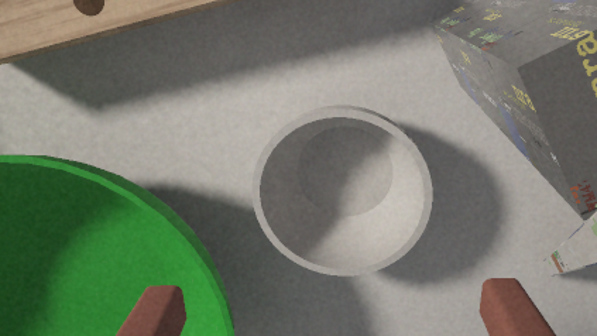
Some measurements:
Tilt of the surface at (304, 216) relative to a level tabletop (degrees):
53 degrees
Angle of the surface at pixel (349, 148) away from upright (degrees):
90 degrees
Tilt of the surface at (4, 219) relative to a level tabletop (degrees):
36 degrees
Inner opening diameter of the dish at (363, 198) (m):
0.07 meters
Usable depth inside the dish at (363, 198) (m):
0.03 meters
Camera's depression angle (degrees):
67 degrees
